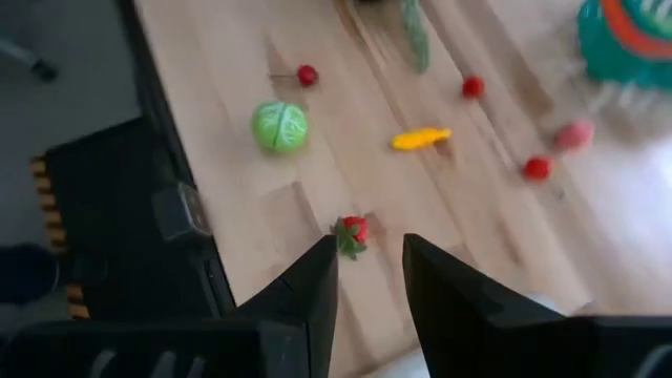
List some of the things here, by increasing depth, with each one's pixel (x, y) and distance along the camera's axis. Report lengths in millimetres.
small red fruit: [351, 232], 300 mm
red strawberry: [361, 234], 303 mm
red cherry: [538, 168], 350 mm
yellow carrot: [423, 138], 354 mm
red cherry: [307, 76], 357 mm
red cherry: [473, 87], 371 mm
teal container: [605, 58], 377 mm

